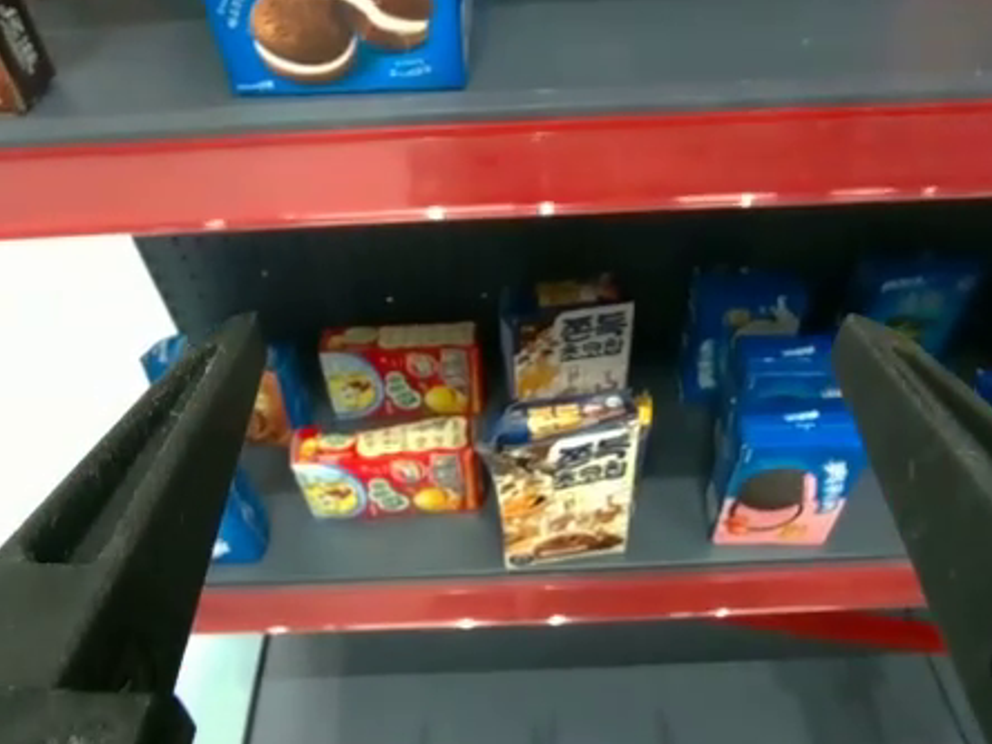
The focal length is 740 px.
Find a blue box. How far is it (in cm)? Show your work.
Pixel: (320, 34)
Edges: (213, 31), (468, 31)
Size in pixels = 468 - 213 = 255 px
True size ≈ 10.8 cm
Depth = focal length · true size / size in pixels = 740 · 10.8 / 255 = 31.3 cm
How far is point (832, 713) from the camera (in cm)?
91.5
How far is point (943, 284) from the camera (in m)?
0.666
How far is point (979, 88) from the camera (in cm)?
30.5
